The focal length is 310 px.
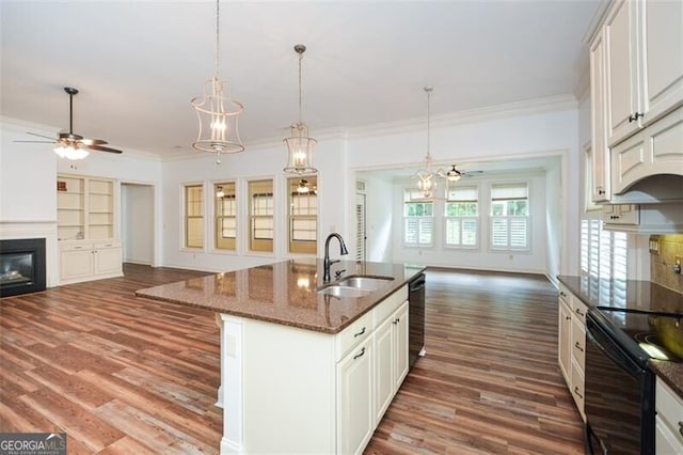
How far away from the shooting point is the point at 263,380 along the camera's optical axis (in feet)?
5.40

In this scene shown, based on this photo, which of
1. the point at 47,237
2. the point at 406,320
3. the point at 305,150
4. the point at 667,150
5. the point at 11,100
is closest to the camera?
the point at 667,150

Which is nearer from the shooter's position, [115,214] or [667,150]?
[667,150]

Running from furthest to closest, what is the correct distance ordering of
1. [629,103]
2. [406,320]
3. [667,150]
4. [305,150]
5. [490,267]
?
1. [490,267]
2. [305,150]
3. [406,320]
4. [629,103]
5. [667,150]

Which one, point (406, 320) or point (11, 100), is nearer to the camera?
point (406, 320)

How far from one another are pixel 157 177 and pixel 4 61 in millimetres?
5020

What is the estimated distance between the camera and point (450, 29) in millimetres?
2836

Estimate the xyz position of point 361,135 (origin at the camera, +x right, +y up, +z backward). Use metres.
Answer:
(0.37, 1.73, -5.87)

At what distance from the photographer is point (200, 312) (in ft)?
14.5

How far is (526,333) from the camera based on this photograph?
147 inches

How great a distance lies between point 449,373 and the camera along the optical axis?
277 centimetres

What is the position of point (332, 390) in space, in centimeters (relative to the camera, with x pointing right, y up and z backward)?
(-4, -77, -148)

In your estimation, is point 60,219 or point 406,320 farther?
point 60,219

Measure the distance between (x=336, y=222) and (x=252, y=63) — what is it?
10.6 feet

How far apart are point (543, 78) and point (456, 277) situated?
479cm

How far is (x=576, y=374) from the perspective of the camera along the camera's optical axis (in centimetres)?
213

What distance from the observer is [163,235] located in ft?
27.5

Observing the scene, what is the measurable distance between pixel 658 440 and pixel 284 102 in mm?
4767

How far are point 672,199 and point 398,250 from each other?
8186 millimetres

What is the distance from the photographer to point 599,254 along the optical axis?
10.9ft

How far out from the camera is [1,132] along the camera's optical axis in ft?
17.4

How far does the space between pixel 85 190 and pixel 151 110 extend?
347 centimetres

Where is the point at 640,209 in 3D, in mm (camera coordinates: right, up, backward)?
(1686, 99, -1767)
